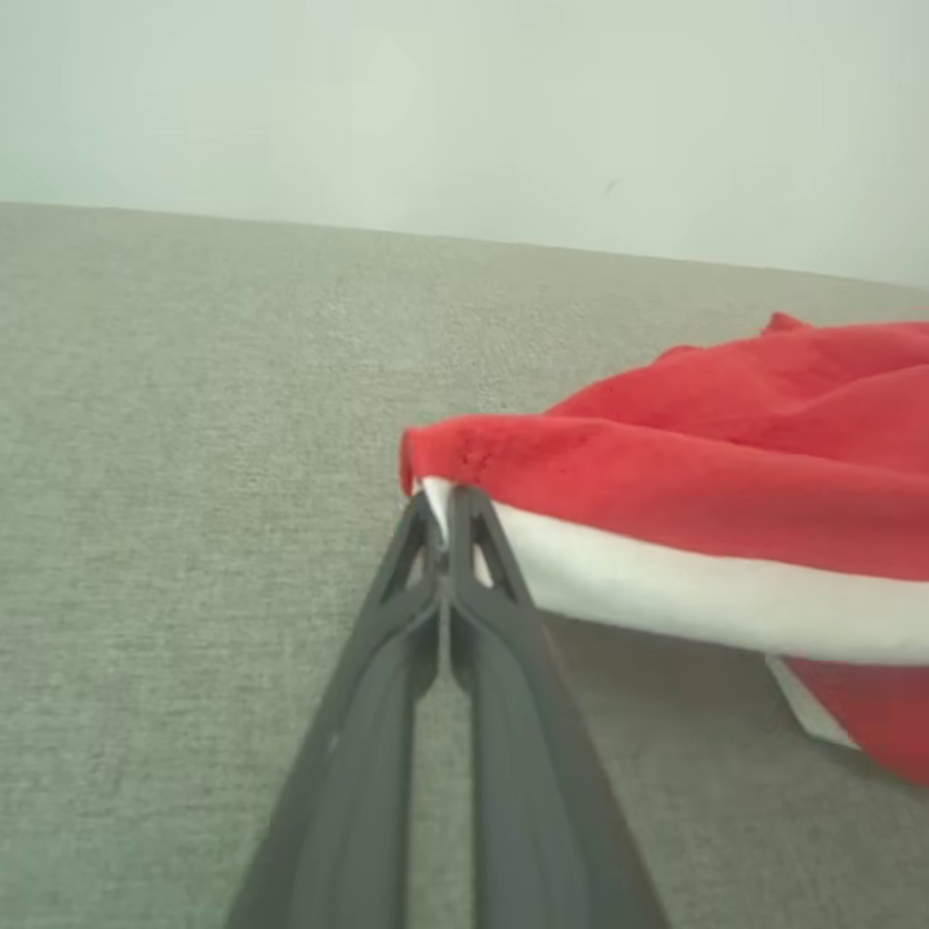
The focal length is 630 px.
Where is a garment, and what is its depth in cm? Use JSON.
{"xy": [907, 498], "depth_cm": 13.5}
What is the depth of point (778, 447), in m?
0.150
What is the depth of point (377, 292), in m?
0.295
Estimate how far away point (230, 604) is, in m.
0.163
